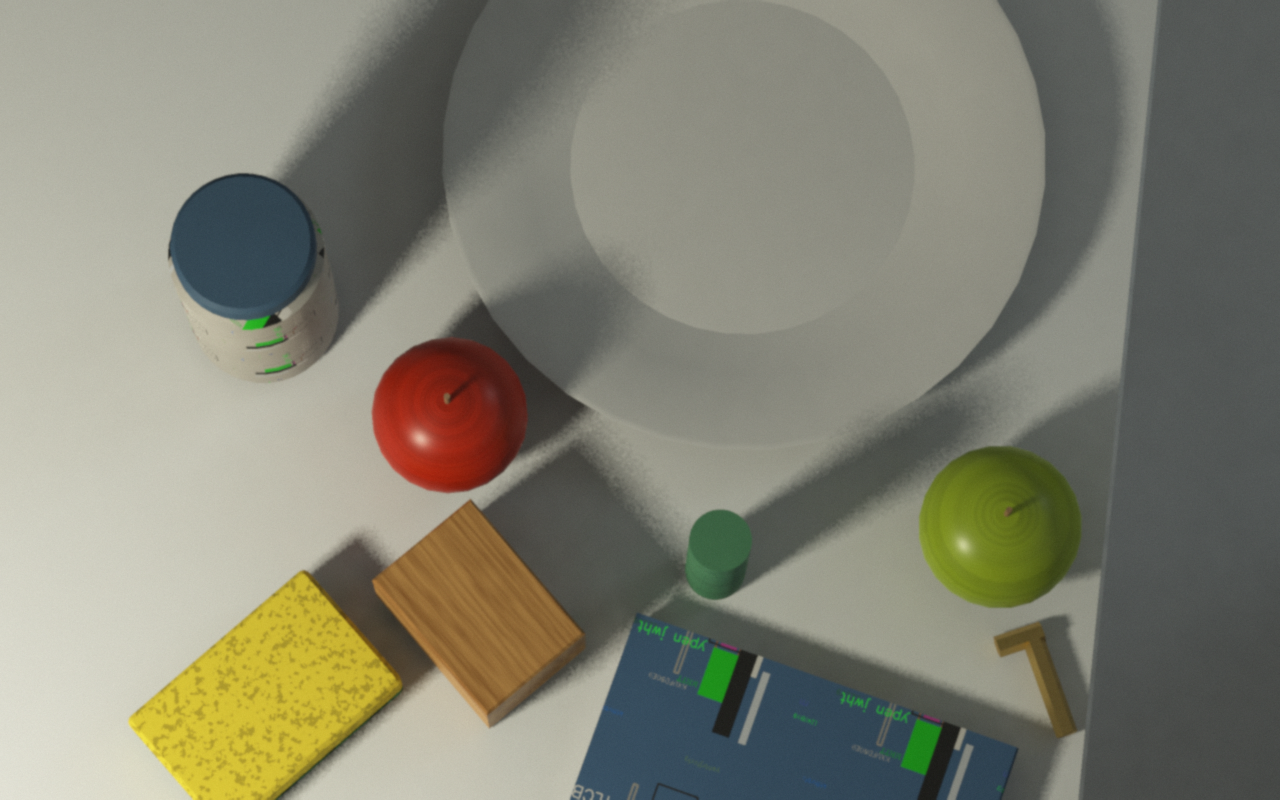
Q1. In this picture, how far from the camera is the hex key at (1042, 673)? (in metres) Round it. Just the number.
A1. 1.9

Q2. What's the range from the camera to the block at (480, 613)? (in metres) Round it. Just the number.
A2. 1.8

Q3. i need the depth for the surface at (247, 516)
(in metres) Round it. Just the number.
A3. 1.9

Q4. How far away from the viewer does the plate at (744, 202) sit? (in metres) Round it. Just the number.
A4. 1.9

Q5. I want to know how far the plate at (744, 202) is from the block at (480, 613). (in metres) Round it. Just the number.
A5. 0.2

Q6. Measure how far the surface at (1062, 210) and the hex key at (1042, 673) are from each other. (in metres) Round it. Just the number.
A6. 0.2

